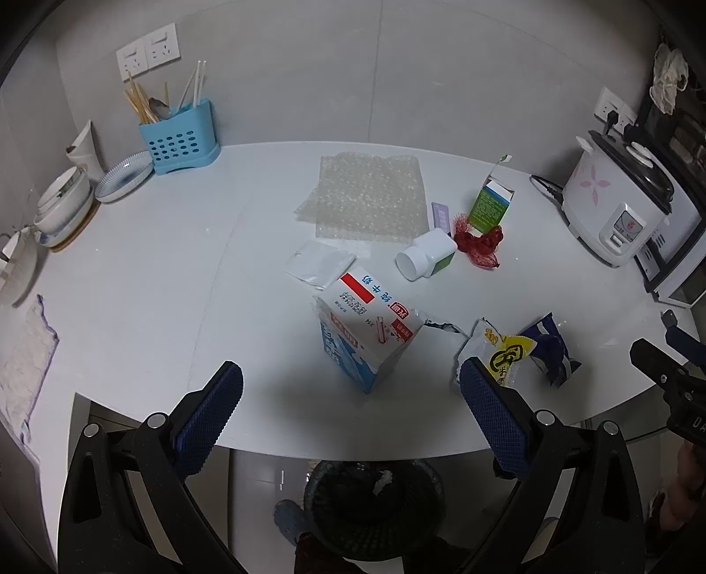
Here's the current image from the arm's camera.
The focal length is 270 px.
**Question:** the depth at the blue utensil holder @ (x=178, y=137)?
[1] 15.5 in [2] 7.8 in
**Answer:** 1

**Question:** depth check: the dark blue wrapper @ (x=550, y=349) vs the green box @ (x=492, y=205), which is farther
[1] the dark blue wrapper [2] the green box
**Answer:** 2

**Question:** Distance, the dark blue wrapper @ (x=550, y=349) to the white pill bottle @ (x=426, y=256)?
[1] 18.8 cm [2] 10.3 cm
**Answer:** 1

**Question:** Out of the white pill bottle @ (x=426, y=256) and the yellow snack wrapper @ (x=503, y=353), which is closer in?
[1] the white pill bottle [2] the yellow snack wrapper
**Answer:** 2

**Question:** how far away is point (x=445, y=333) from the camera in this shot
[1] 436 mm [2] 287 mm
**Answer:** 2

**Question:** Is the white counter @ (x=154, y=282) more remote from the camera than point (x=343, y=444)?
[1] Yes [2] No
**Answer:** 1

